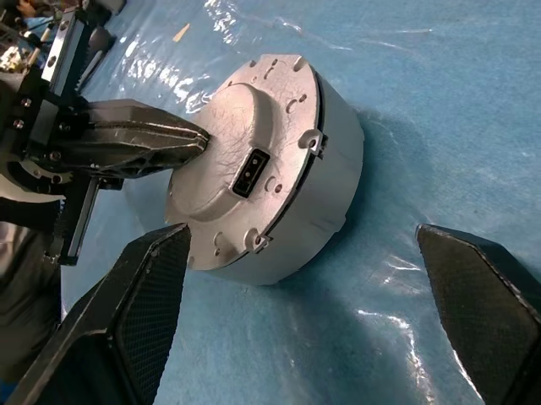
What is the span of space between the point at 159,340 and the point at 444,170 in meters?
0.099

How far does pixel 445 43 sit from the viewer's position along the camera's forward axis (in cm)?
12.7

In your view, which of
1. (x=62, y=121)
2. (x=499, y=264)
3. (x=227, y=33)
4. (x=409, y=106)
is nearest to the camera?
(x=499, y=264)

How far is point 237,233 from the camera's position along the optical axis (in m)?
0.110

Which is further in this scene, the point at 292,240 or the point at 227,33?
the point at 227,33

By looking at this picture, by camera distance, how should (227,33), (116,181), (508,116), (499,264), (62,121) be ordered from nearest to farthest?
(499,264) < (508,116) < (62,121) < (116,181) < (227,33)

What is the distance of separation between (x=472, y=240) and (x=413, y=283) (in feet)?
0.098

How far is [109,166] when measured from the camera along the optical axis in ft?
0.452

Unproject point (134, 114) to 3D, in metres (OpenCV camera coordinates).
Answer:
(-0.053, -0.037, 0.133)

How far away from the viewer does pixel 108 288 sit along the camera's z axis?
0.065 metres

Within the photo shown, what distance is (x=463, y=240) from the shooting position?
7.7 centimetres

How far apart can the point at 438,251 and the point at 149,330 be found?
72 millimetres

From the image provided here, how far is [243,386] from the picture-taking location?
0.427ft

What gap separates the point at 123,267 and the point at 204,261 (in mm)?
48

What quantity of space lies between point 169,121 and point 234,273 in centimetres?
6.4

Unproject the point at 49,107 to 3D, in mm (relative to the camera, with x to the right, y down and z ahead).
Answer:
(-94, -43, 142)

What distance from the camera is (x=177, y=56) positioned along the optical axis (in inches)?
12.97

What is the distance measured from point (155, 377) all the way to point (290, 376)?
0.062 metres

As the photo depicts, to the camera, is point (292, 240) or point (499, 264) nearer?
point (499, 264)

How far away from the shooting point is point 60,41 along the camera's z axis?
0.149 metres

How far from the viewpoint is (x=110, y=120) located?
137 mm

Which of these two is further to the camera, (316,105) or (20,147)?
(20,147)

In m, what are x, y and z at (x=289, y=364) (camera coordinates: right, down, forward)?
(0.008, 0.057, 0.120)
